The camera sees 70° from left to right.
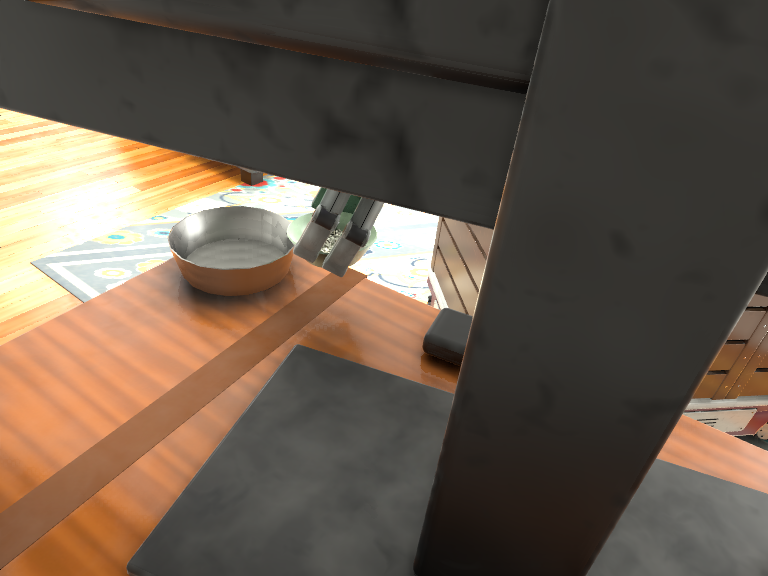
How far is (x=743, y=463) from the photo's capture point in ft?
1.514

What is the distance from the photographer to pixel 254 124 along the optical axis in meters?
0.277

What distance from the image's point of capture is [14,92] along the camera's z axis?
32.0 centimetres

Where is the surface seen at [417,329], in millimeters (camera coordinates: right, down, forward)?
(35, 43, 566)

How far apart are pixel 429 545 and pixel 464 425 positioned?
0.343ft

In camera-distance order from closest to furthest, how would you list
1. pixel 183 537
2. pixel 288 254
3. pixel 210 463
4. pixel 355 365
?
pixel 183 537 < pixel 210 463 < pixel 355 365 < pixel 288 254

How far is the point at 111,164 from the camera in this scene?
212.0 cm

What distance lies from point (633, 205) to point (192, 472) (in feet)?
1.169

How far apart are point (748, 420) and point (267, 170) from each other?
1255mm

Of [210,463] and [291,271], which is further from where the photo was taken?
[291,271]

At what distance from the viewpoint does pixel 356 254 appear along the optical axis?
20.53 inches

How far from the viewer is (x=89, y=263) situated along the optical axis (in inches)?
61.65

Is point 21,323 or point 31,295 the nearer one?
point 21,323

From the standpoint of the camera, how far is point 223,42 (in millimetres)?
260

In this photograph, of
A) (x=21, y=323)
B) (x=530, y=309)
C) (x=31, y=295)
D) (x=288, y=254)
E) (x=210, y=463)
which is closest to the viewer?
(x=530, y=309)

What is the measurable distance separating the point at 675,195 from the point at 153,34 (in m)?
0.247

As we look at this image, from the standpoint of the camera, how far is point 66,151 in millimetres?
2177

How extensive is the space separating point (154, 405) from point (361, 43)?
357 mm

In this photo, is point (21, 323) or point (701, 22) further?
point (21, 323)

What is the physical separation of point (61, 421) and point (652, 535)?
1.473 feet

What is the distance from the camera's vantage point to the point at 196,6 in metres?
0.220

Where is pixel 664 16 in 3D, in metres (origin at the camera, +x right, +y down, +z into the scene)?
(0.077, -0.074, 0.150)

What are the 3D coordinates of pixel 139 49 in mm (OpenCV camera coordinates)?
(-124, -121, 277)
